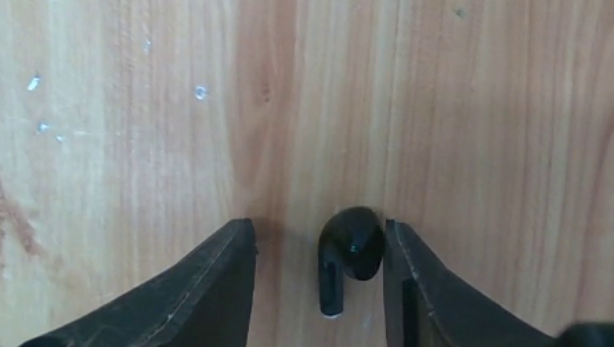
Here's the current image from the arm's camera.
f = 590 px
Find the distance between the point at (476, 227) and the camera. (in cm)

It's roughly 15 cm from the lens.

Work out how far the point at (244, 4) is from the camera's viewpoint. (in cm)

It's 14 cm away.

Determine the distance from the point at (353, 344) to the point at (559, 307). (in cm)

Best guess: 6 cm.

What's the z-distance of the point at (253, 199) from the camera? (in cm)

Around 15 cm.

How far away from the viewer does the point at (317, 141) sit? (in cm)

The camera is 15 cm from the point at (317, 141).

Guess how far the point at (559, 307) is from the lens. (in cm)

Somewhere near 16 cm.

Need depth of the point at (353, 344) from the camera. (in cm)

Roughly 16 cm.

